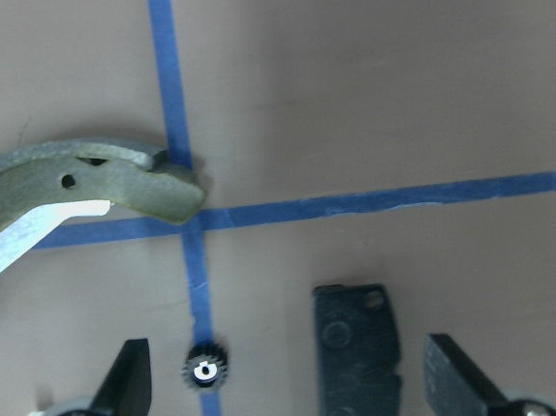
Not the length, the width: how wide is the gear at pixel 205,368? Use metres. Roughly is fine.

Approx. 0.02 metres

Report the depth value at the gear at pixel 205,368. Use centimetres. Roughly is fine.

Approx. 22 centimetres

